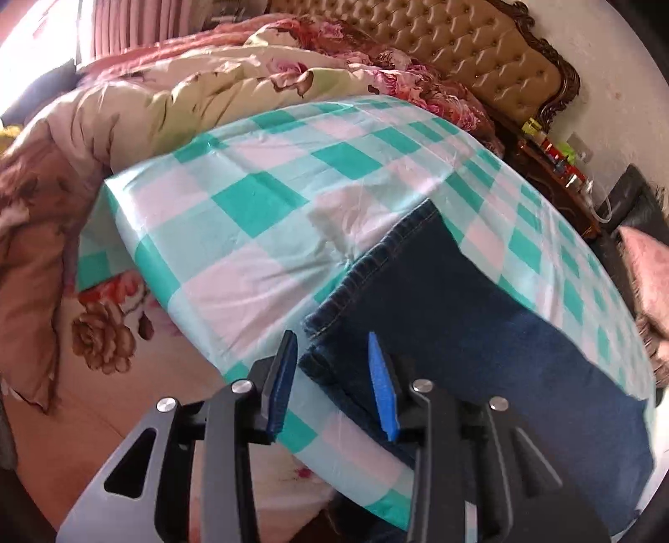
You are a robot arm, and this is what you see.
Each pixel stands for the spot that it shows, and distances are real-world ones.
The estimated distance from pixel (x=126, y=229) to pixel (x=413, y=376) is 21.0 centimetres.
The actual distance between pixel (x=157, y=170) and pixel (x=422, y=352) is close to 25.0 centimetres.
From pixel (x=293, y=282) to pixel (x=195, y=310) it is 6.0 centimetres.
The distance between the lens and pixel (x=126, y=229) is 14.8 centimetres.
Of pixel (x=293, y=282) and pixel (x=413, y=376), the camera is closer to pixel (x=413, y=376).
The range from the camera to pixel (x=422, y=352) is 14.0 centimetres.
